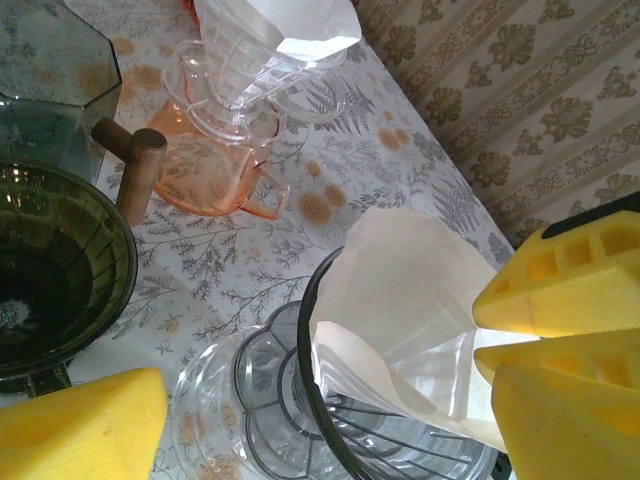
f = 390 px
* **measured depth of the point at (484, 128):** 0.67 m
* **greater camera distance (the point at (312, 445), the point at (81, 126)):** the point at (81, 126)
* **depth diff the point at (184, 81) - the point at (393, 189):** -0.25 m
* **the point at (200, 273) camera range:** 0.31 m
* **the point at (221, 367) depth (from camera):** 0.28 m
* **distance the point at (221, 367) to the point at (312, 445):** 0.12 m
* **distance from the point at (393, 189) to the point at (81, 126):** 0.38 m
